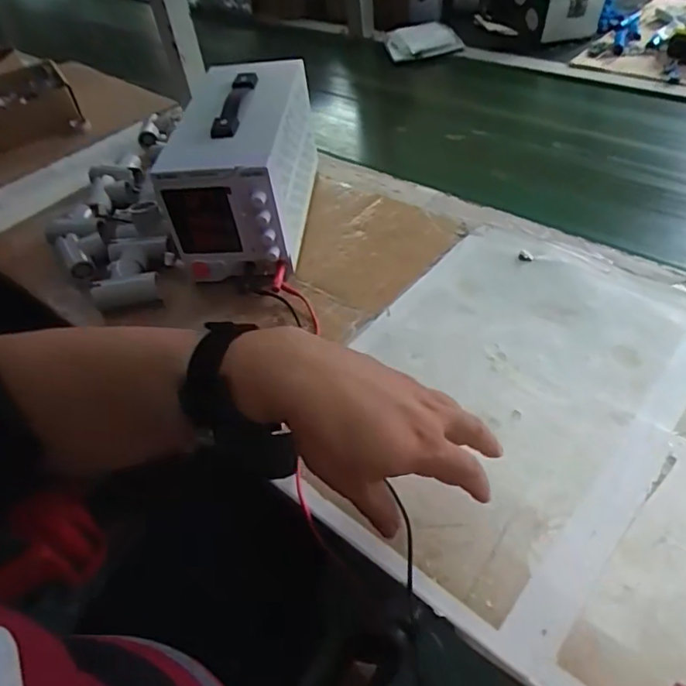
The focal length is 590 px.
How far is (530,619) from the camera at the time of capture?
0.401 meters

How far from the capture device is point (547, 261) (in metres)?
0.662

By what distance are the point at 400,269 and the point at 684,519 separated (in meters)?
0.375

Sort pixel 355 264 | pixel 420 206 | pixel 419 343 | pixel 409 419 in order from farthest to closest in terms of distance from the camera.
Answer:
pixel 420 206 > pixel 355 264 > pixel 419 343 > pixel 409 419

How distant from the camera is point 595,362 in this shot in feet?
1.819

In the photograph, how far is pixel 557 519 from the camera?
45.0cm

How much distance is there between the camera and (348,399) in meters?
0.351

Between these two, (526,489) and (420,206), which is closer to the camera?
(526,489)

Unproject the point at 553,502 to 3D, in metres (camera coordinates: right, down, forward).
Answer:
(0.164, 0.124, 0.460)

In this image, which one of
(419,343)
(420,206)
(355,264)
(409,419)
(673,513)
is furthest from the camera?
(420,206)

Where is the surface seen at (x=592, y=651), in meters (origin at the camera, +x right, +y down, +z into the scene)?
(0.162, 0.200, 0.383)

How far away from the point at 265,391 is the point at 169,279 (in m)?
0.381

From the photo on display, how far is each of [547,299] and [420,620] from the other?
2.292 feet

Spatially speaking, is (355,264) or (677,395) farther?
(355,264)

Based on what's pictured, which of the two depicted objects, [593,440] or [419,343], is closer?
[593,440]

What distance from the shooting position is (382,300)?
0.655 m

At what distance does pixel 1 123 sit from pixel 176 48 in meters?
0.446

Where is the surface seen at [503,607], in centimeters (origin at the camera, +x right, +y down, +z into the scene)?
(11.2, 18.4, 41.1)

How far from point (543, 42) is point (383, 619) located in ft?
3.695

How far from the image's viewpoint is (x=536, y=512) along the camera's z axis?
0.455 m

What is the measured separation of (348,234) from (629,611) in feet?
1.649

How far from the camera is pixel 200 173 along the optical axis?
23.54 inches

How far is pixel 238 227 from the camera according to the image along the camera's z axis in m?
0.623
